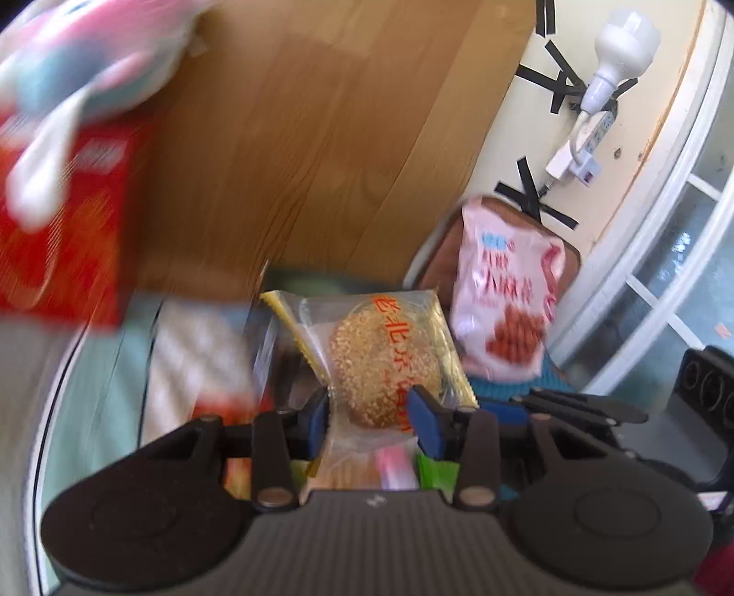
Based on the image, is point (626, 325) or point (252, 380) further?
point (626, 325)

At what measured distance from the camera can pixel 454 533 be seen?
1.95 inches

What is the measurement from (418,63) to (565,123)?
10.44 inches

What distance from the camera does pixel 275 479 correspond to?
0.214ft

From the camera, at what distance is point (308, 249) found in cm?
41.8

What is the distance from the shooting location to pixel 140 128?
18.9 cm

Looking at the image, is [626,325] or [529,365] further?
[626,325]

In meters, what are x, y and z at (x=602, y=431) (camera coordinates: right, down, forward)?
(0.145, 0.074, 0.174)

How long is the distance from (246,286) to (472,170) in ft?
1.039

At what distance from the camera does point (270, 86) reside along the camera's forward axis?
0.873 feet

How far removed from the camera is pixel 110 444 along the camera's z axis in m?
0.184

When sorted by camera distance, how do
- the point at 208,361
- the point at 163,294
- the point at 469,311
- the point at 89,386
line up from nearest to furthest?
the point at 89,386 < the point at 208,361 < the point at 163,294 < the point at 469,311

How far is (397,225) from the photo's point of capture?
0.424 m

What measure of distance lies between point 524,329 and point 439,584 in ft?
1.481

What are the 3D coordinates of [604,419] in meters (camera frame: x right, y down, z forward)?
(0.155, 0.070, 0.186)

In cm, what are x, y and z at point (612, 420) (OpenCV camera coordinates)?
(16.1, 7.1, 18.4)

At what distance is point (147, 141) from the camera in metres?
0.220

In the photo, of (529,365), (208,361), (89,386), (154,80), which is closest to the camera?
(154,80)

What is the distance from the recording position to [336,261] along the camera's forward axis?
17.60 inches

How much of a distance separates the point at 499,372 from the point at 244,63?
0.485m

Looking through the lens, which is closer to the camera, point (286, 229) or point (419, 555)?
point (419, 555)

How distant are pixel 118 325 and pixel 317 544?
1.081ft

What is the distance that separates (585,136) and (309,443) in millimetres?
514
